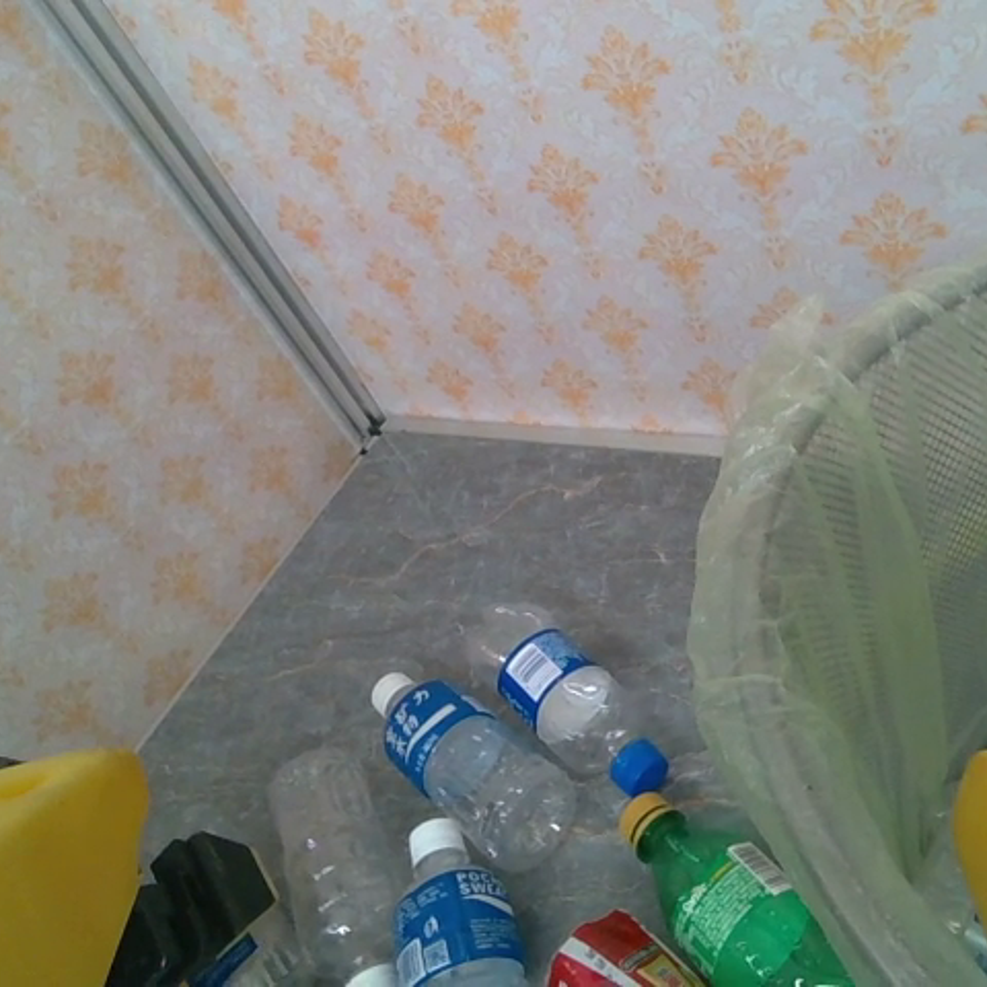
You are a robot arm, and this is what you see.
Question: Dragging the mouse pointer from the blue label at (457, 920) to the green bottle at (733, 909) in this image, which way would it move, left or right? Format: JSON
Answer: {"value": "right"}

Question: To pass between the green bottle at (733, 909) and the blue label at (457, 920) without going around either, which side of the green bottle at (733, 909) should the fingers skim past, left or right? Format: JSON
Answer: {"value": "left"}

